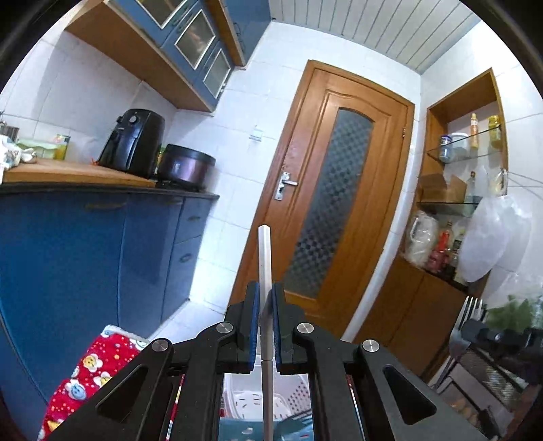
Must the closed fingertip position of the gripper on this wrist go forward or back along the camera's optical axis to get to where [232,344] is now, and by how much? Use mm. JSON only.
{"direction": "back", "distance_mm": 56}

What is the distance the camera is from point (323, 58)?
1097 millimetres

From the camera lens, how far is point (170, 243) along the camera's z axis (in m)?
0.909

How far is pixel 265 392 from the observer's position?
0.098 meters

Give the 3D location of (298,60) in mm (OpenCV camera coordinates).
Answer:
(224, -1239, 1116)

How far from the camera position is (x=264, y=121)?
1209 mm

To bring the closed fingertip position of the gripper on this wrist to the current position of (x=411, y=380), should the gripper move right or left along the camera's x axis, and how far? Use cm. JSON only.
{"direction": "right", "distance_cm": 4.7}

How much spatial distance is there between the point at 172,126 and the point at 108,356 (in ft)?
4.811

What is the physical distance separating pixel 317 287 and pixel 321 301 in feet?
0.339

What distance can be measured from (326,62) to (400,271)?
58.96 inches

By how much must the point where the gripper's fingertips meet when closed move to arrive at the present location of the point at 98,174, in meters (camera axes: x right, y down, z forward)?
(-0.426, -0.182, 0.258)

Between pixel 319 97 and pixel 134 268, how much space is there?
1412 millimetres

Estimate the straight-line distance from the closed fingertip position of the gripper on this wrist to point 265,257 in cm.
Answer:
1.9

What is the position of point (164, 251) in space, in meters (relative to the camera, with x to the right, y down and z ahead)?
(-0.466, 0.086, 0.863)

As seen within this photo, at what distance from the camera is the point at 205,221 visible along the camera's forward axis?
4.229 feet

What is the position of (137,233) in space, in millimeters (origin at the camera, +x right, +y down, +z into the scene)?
(-445, 1, 620)

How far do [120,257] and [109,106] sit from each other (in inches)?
29.95

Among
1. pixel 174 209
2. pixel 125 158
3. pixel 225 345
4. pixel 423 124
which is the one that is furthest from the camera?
pixel 423 124

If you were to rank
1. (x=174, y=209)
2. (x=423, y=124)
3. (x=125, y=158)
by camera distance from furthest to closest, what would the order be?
(x=423, y=124)
(x=174, y=209)
(x=125, y=158)

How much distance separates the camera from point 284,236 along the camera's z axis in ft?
4.252

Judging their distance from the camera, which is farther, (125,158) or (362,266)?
(362,266)

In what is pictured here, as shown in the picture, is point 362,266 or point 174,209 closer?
point 174,209

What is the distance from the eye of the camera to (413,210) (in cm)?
106.5

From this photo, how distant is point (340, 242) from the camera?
1270 millimetres

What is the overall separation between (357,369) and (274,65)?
5.371 ft

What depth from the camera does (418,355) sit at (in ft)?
1.992
